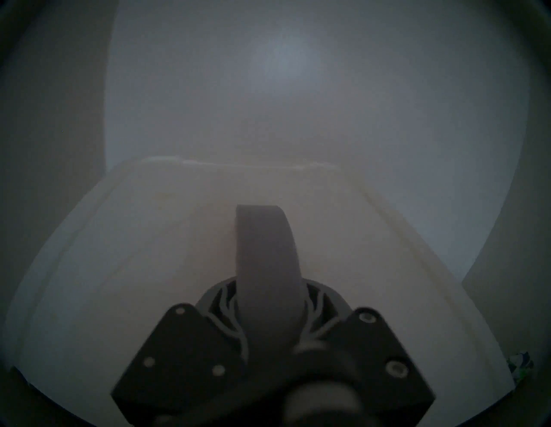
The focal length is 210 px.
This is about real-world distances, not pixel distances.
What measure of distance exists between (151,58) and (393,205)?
50.9 cm

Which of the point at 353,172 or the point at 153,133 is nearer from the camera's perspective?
the point at 153,133

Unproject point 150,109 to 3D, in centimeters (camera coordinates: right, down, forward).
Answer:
(-19.6, -16.3, 30.6)

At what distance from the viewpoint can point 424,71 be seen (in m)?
0.311

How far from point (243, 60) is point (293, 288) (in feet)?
1.089

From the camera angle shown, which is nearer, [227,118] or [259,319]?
[259,319]

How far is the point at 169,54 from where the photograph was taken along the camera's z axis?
0.901ft

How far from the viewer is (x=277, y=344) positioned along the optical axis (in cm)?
8.2

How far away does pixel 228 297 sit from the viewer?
101 millimetres

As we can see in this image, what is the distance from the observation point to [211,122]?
0.325 metres

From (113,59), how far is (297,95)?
30.2 cm

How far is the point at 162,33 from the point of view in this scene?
0.849 ft

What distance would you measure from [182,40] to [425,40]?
0.405 meters

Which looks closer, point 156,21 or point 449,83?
point 156,21

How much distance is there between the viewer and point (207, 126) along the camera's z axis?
0.326 m

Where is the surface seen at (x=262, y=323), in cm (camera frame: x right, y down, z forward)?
(-0.5, 4.7, 8.6)

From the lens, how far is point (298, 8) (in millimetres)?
262

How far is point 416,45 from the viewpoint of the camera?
0.290 m

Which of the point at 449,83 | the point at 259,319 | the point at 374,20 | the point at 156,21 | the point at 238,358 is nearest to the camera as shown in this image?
the point at 238,358

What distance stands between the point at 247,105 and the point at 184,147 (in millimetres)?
123

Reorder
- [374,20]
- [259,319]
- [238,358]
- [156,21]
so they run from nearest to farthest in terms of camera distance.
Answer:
[238,358]
[259,319]
[156,21]
[374,20]

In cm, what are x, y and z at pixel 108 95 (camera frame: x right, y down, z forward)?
(-26.9, -19.0, 28.7)

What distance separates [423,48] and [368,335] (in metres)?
0.462
